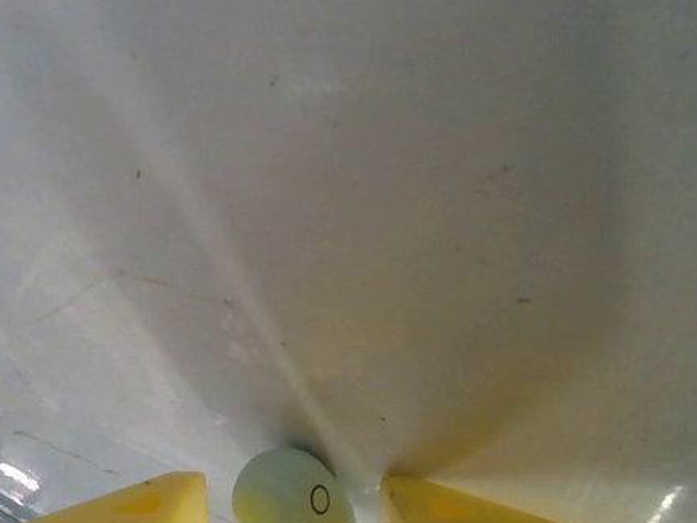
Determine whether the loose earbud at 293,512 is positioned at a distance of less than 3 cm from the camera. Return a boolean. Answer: False
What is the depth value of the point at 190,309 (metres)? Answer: That's 0.085 m.
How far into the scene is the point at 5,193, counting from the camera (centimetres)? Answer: 8.8 cm or so.
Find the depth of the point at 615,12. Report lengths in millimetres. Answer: The depth is 42 mm.
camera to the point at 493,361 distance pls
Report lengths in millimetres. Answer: 66 mm or so.
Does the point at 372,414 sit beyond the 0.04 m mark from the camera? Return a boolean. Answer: True
